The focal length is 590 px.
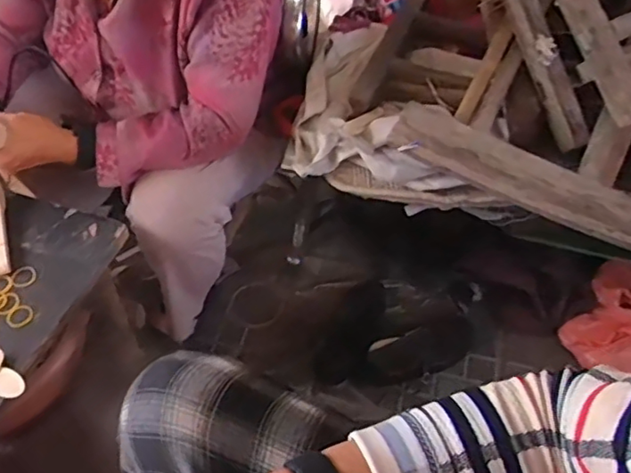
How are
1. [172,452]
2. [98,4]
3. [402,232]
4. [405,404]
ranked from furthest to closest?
[402,232] > [405,404] > [98,4] > [172,452]

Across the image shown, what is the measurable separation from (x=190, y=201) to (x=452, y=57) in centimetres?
46.7

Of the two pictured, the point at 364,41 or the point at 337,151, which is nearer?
the point at 337,151

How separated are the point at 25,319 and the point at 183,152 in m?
0.290

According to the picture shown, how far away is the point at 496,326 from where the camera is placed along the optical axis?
1144 millimetres

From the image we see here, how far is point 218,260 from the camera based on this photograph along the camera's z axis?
0.907 meters

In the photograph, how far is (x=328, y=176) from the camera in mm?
819

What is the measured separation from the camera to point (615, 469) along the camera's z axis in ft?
1.072

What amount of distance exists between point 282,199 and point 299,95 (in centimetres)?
40.7

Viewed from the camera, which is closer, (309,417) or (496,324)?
(309,417)

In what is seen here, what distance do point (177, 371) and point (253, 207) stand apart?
80.9cm

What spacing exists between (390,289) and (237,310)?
12.21 inches

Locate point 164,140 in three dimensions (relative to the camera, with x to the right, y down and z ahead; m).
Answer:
(-0.199, -0.126, 0.754)

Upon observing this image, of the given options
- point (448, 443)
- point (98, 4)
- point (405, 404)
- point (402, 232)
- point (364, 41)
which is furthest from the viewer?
point (402, 232)

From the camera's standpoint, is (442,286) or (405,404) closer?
(405,404)

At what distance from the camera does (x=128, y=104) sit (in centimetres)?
88.2

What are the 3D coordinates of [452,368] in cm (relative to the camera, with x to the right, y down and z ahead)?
(24.7, 24.2, 109.9)

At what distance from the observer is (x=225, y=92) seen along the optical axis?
30.32 inches

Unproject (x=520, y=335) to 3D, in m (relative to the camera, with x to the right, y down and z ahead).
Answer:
(0.378, 0.184, 1.131)

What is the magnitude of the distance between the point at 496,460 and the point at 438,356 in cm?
76.5

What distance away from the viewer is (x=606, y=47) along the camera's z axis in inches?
25.97

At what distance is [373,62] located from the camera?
828 millimetres

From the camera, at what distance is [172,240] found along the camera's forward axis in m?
0.783
